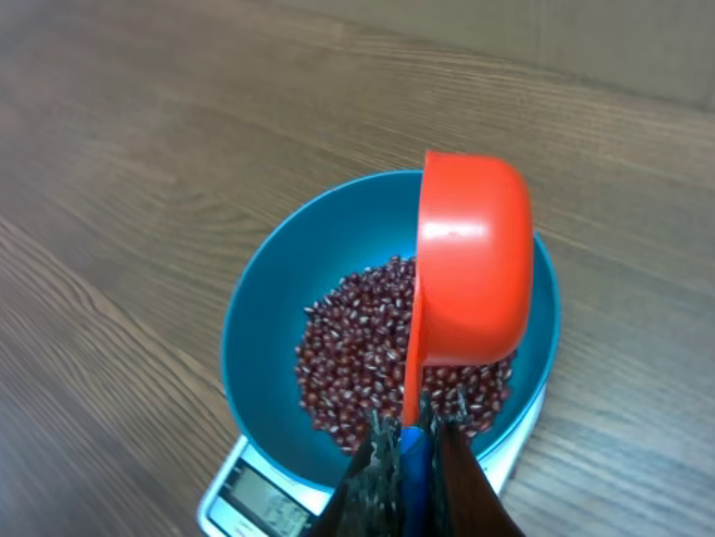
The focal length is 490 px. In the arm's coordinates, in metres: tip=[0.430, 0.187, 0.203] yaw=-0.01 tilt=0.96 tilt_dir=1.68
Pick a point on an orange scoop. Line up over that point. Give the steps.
Orange scoop: at (472, 255)
Spot straight below the gripper: (493, 510)
Offset right in the picture ~ 0.012 m (measured parallel to the ground, though from here the point appears left of the landing spot)
Offset up in the picture ~ 0.035 m
Picture right, in the arm's axes = (cos(yaw), sin(yaw)) = (cos(-0.01), sin(-0.01)) = (1.000, -0.010)
Picture up, in the arm's axes = (-sin(yaw), cos(yaw)) = (0.010, 1.000)
Move = offset right * picture right + offset up * picture up = 0.012 * (1.000, -0.010) + 0.035 * (0.010, 1.000) = (0.012, 0.035) m
Goal = tip + move = (0.430, 0.187) + (0.012, 0.035) = (0.442, 0.222) m
Length of the move = sqrt(0.012**2 + 0.035**2) = 0.037 m
Lined up already (within 0.02 m)? 0.037 >= 0.02, so no
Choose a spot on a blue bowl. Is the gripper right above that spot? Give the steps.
Blue bowl: at (350, 228)
Spot straight below the gripper: (493, 510)
Offset right in the picture ~ -0.072 m
Offset up in the picture ~ 0.149 m
Picture right, in the arm's axes = (cos(yaw), sin(yaw)) = (cos(-0.01), sin(-0.01)) = (1.000, -0.010)
Picture up, in the arm's axes = (-sin(yaw), cos(yaw)) = (0.010, 1.000)
Move = offset right * picture right + offset up * picture up = -0.072 * (1.000, -0.010) + 0.149 * (0.010, 1.000) = (-0.071, 0.150) m
Goal = tip + move = (0.430, 0.187) + (-0.071, 0.150) = (0.359, 0.337) m
Length of the move = sqrt((-0.071)**2 + 0.150**2) = 0.166 m
Lined up (within 0.02 m)? 0.166 >= 0.02, so no
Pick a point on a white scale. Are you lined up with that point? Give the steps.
White scale: at (258, 504)
Spot straight below the gripper: (493, 510)
Offset right in the picture ~ -0.136 m
Offset up in the picture ~ 0.003 m
Picture right, in the arm's axes = (cos(yaw), sin(yaw)) = (cos(-0.01), sin(-0.01)) = (1.000, -0.010)
Picture up, in the arm's axes = (-sin(yaw), cos(yaw)) = (0.010, 1.000)
Move = offset right * picture right + offset up * picture up = -0.136 * (1.000, -0.010) + 0.003 * (0.010, 1.000) = (-0.136, 0.004) m
Goal = tip + move = (0.430, 0.187) + (-0.136, 0.004) = (0.294, 0.191) m
Length of the move = sqrt((-0.136)**2 + 0.004**2) = 0.136 m
Lined up (within 0.02 m)? 0.136 >= 0.02, so no
